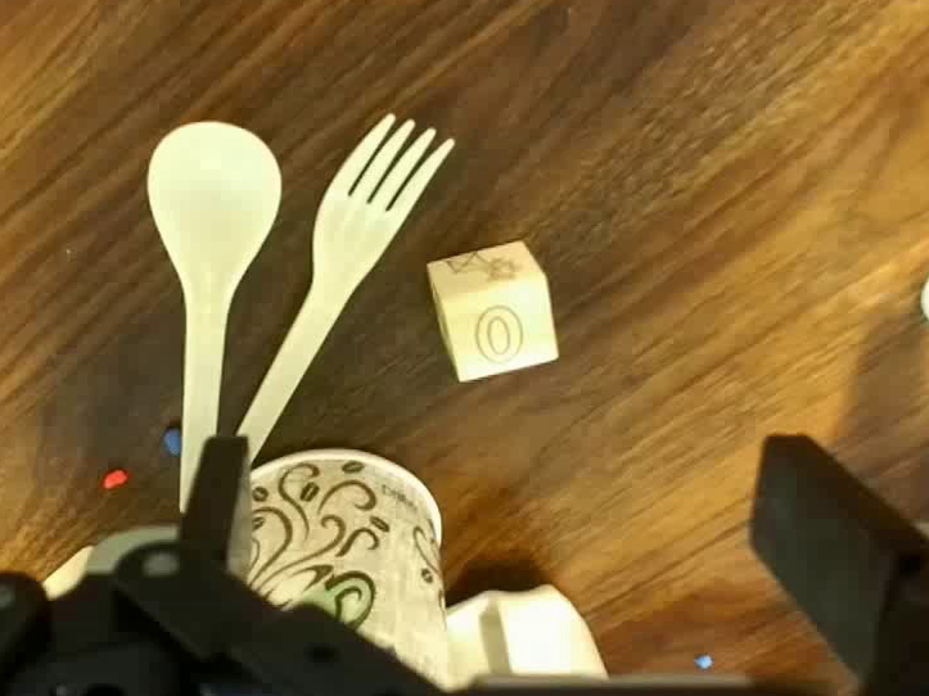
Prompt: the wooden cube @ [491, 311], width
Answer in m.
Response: It measures about 0.033 m.

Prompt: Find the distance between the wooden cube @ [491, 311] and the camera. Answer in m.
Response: Around 0.273 m.

